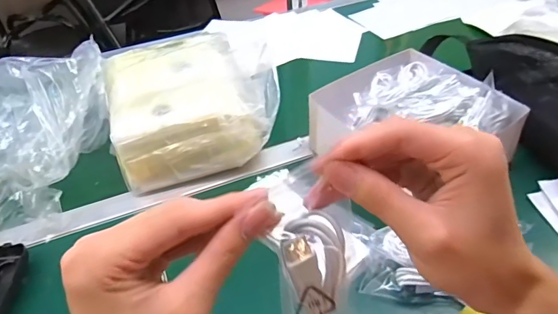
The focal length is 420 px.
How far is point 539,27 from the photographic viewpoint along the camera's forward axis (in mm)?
764

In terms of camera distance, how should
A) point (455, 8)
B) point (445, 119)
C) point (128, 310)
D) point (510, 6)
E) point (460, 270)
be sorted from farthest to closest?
point (455, 8), point (510, 6), point (445, 119), point (460, 270), point (128, 310)

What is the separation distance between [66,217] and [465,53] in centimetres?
64.2

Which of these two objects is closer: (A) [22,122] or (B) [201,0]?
(A) [22,122]

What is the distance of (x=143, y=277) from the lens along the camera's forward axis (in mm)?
195

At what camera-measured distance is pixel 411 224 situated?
0.663ft

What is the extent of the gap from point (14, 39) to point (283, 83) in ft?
3.79

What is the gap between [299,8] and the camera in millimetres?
1011

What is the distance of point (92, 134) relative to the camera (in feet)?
2.09

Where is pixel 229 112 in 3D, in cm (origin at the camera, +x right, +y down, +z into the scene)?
(-6.5, -5.9, 55.6)

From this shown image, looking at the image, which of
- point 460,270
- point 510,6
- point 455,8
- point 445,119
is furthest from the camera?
point 455,8

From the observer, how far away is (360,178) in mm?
209

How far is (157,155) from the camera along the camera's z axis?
1.840ft

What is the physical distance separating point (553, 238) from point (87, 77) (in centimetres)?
62.1

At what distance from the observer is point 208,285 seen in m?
0.19

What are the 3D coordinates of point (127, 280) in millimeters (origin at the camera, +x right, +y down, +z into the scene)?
(-66, 54, 185)

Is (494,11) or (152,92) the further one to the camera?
(494,11)

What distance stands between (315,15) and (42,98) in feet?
2.08

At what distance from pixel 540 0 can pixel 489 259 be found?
96.6 centimetres

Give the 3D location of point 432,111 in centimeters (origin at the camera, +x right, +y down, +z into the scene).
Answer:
(18.4, -5.5, 50.9)

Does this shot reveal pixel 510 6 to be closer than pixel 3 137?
No

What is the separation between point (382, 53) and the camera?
2.820 feet

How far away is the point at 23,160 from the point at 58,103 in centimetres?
8.7
